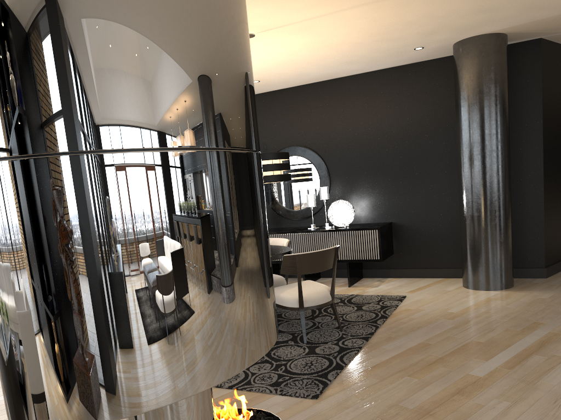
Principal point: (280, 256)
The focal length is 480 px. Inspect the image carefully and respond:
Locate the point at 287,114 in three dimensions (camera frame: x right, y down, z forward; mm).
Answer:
(105, -2022, 6864)

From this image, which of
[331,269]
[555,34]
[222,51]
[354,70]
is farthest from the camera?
[331,269]

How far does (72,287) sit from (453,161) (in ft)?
18.8

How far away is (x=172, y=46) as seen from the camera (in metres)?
1.10

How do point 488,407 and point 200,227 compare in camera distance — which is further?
point 488,407

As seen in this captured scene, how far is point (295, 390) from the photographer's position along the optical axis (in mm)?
3241

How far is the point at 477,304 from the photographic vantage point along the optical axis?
4.93 meters

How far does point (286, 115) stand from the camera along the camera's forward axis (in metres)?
6.88

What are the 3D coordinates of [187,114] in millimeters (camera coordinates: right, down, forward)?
(-219, -335, 1140)

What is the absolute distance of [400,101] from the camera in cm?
615

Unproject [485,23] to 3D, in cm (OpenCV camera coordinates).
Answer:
(197, -224, 464)

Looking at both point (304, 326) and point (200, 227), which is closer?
point (200, 227)

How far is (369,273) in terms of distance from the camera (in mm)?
6703

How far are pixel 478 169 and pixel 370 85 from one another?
6.28ft

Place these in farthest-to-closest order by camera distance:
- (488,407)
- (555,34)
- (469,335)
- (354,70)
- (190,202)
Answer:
1. (354,70)
2. (555,34)
3. (469,335)
4. (488,407)
5. (190,202)

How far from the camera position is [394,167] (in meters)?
6.33

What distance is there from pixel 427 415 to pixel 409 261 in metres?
3.88

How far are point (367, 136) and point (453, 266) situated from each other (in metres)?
2.03

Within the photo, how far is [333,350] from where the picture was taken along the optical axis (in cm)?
395

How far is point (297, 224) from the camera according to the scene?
7.09 m

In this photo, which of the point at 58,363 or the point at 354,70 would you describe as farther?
the point at 354,70

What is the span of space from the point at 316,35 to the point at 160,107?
12.8 ft

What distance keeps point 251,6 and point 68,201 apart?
10.5ft
